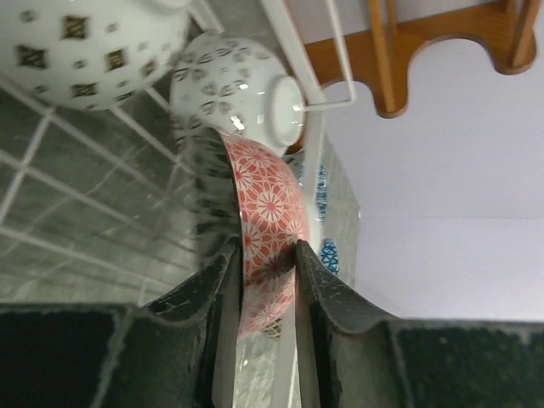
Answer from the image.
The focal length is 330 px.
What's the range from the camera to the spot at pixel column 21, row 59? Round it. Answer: 12 centimetres
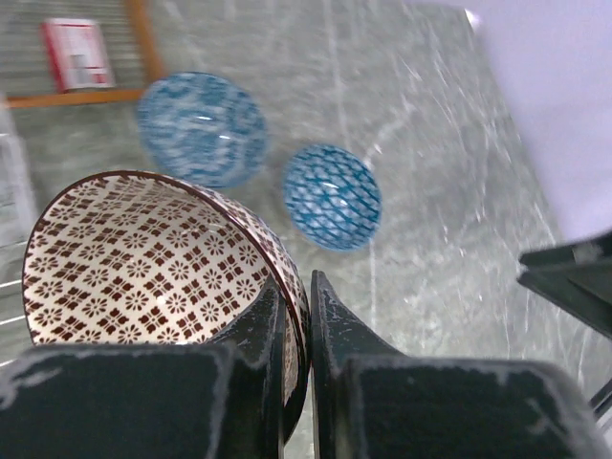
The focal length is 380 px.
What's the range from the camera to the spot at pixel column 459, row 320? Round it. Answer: 49 centimetres
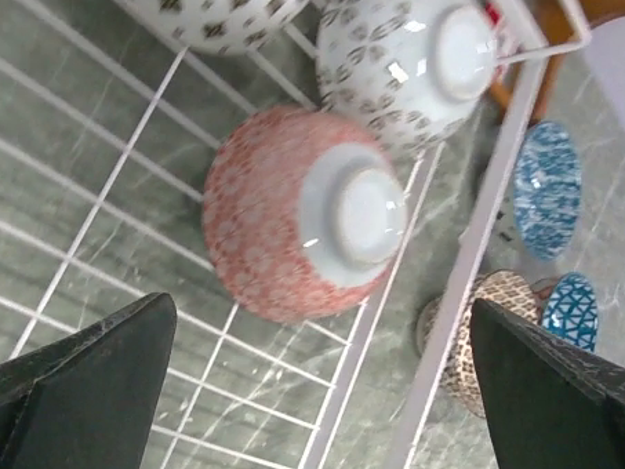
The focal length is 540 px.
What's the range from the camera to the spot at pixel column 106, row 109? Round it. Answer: 27 centimetres
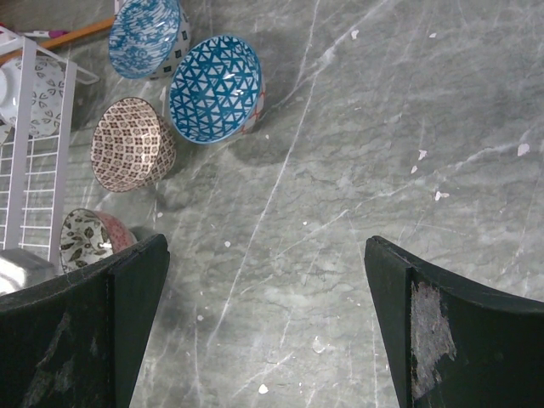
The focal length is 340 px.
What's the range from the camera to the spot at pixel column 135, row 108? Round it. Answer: 41 centimetres
